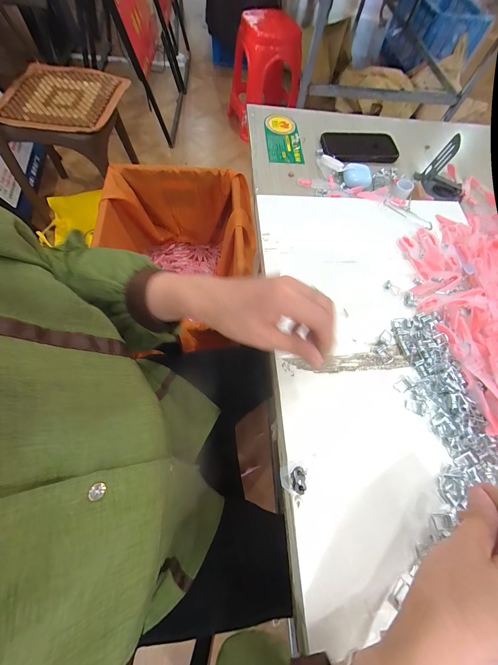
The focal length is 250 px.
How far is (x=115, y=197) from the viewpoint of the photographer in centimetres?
87.2

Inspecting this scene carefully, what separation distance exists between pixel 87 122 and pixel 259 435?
1.328m

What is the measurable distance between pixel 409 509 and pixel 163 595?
36.1 cm

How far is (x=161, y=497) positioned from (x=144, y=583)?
0.174ft

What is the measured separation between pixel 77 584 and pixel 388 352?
1.139 ft

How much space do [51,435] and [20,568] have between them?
0.069 meters

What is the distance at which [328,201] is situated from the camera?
404 mm

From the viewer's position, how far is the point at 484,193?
49.0cm

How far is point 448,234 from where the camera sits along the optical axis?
400 mm

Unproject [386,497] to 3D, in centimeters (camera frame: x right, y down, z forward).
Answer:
(14.0, 16.8, 25.5)

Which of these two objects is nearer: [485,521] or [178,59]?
[485,521]

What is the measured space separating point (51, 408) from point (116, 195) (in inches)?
36.84

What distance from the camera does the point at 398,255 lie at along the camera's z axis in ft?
1.245

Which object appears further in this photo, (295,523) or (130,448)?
(295,523)

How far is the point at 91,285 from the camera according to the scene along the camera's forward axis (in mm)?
251

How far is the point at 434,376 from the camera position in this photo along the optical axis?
11.85 inches

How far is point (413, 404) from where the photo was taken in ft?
0.963

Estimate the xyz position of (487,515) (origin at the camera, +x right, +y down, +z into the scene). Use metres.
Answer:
(0.185, 0.142, 0.194)

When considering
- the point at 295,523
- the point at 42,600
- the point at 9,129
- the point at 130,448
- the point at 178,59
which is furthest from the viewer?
the point at 178,59

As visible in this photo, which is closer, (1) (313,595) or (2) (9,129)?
(1) (313,595)

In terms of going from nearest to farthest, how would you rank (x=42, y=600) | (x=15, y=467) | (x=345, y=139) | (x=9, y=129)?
(x=42, y=600), (x=15, y=467), (x=345, y=139), (x=9, y=129)

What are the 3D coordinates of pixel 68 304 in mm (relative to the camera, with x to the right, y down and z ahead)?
(-148, -23, 204)

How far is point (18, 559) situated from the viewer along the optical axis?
14.0cm
